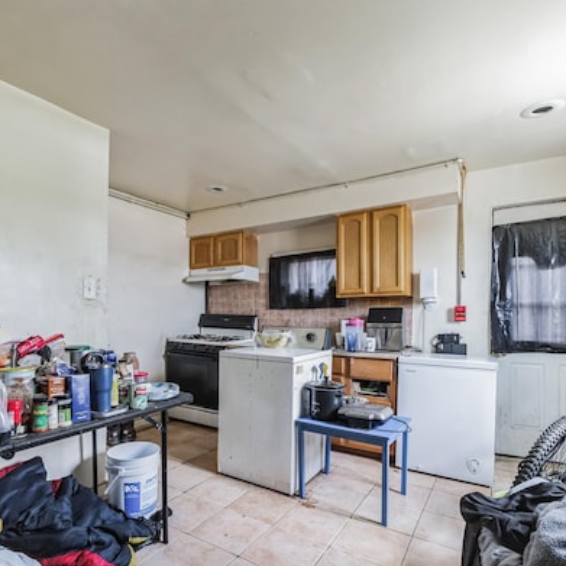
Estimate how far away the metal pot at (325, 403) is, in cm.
242.8
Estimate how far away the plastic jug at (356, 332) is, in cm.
357.6
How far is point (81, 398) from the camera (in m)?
1.608
